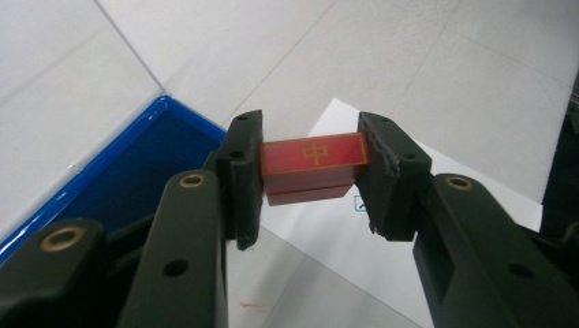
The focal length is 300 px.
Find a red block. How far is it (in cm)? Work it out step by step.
Location: (312, 166)
Opposite edges: (263, 174), (367, 162)
Span in pixels = √((367 − 263)² + (174 − 162)²) = 105 px
True span ≈ 3.5 cm
Depth = focal length × true span ÷ span in pixels = 300 × 3.5 ÷ 105 = 10.0 cm
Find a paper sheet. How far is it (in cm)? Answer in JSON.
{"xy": [384, 269], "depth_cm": 16.2}
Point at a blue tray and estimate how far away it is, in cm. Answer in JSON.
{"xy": [108, 164], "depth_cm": 16.7}
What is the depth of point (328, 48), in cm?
23.3
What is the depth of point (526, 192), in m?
0.187
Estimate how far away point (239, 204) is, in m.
0.084
